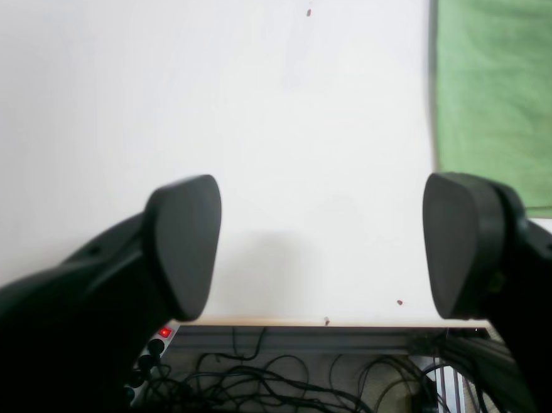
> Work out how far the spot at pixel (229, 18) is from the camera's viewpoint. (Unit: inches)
9.4 inches.
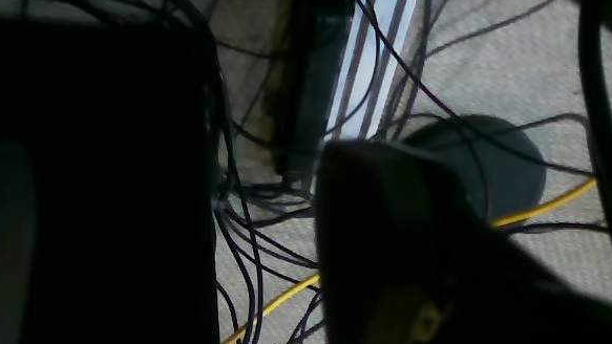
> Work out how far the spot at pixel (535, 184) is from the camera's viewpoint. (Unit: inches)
32.2 inches.
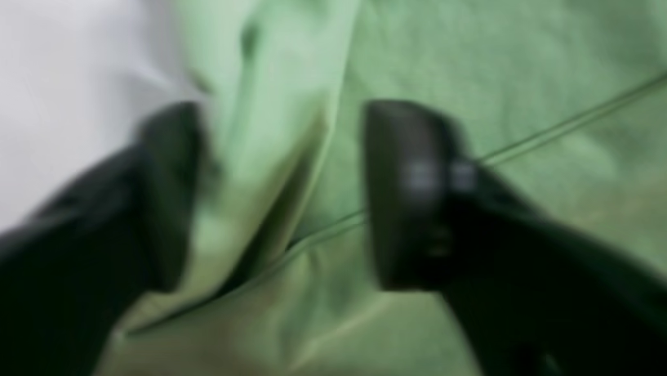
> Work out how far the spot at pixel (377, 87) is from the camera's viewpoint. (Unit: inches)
6.5 inches.
